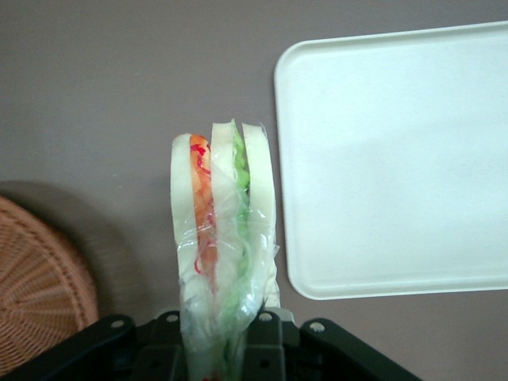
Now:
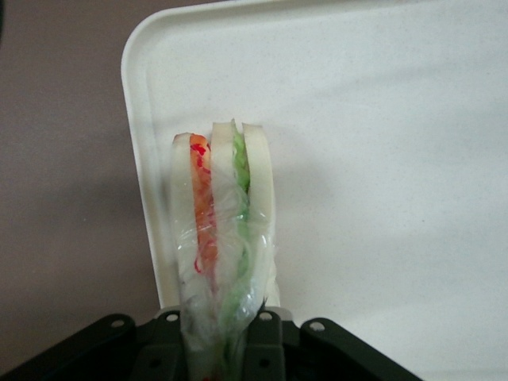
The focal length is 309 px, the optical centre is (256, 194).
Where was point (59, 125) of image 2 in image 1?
[223, 107]
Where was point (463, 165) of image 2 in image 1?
[473, 134]
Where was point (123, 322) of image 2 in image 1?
on the gripper
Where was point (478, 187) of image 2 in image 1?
[482, 148]
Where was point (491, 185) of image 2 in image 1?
[490, 147]
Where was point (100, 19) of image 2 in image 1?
[257, 43]
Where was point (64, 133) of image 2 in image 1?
[226, 112]
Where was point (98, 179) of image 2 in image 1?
hidden
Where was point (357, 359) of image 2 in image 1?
on the gripper
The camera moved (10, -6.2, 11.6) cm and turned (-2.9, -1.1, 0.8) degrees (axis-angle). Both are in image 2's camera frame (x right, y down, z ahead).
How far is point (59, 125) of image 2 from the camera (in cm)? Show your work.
Same point in image 1: (223, 107)
Lens distortion: small
Without the rotation = (223, 107) rotated by (2.9, 1.1, -0.8) degrees = (227, 90)
Shift in x = 227 - 59 = 168 px
Pixels from centre = 227 - 256 = -29 px
Depth = (focal length * move right - pixels from centre * move ahead) / shift = (309 * 10 - (-29) * 11.6) / 168 = (3090 - (-336.4)) / 168 = 3426.4 / 168 = 20.4 cm
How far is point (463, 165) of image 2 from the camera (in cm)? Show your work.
Same point in image 1: (473, 134)
Lens distortion: small
Without the rotation = (473, 134) rotated by (2.9, 1.1, -0.8) degrees = (484, 113)
Shift in y = 113 - 165 = -52 px
Pixels from centre = 113 - 194 = -81 px
Depth = (focal length * move down - pixels from centre * move ahead) / shift = (309 * (-6.2) - (-81) * 11.6) / (-52) = (-1915.8 - (-939.6)) / (-52) = -976.2 / (-52) = 18.8 cm
